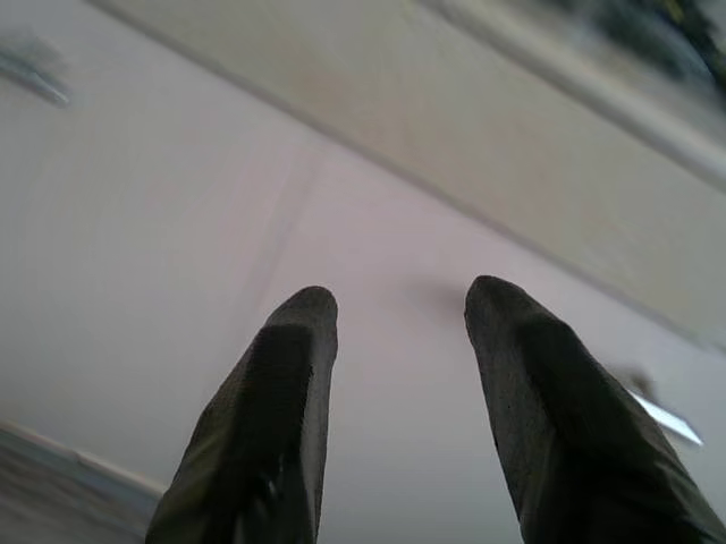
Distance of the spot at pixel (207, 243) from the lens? Roughly 32.2 cm from the viewpoint.
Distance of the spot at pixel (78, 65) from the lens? Roughly 25.1 cm from the viewpoint.
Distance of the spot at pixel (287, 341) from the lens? Roughly 7.0 cm from the viewpoint.
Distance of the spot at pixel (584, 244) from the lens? Roughly 25.0 cm from the viewpoint.
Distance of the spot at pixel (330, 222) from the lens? Roughly 28.2 cm from the viewpoint.
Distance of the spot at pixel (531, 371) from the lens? Roughly 6.7 cm from the viewpoint.
